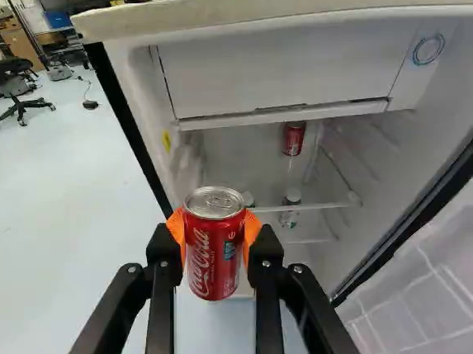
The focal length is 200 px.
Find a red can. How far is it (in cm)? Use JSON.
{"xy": [215, 245], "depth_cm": 15.3}
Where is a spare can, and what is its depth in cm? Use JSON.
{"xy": [295, 138], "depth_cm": 57.8}
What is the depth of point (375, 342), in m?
0.383
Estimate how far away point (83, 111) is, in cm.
217.3
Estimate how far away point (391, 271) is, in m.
0.328
